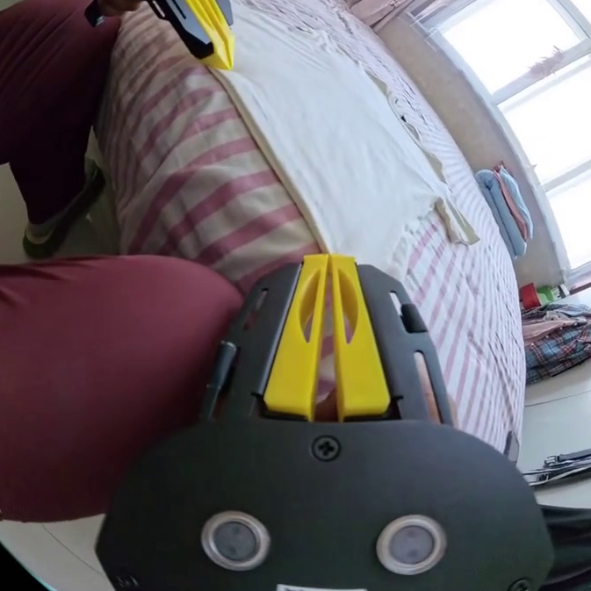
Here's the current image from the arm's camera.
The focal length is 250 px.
Question: Please report the distance between the lens and the surface at (x=266, y=104).
Answer: 20.4 cm

Question: Depth reading at the surface at (x=153, y=101)?
Answer: 18.0 cm

Question: Guess how far the surface at (x=186, y=237) is from the lens.
Answer: 21.5 cm

Question: Please tell me the depth of the surface at (x=188, y=60) as seen from the camera.
Answer: 16.9 cm

